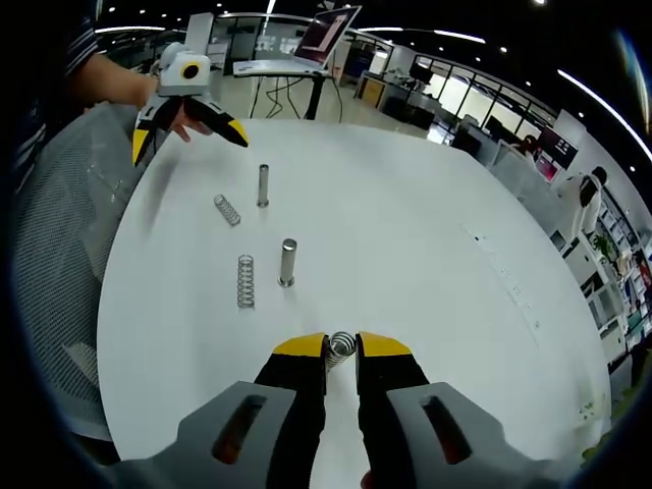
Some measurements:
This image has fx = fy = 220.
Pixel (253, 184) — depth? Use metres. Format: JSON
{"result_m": 0.299}
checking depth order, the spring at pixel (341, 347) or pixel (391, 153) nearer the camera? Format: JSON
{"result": "spring at pixel (341, 347)"}
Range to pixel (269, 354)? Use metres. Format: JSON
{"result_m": 0.156}
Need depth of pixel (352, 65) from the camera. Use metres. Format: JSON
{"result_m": 4.094}
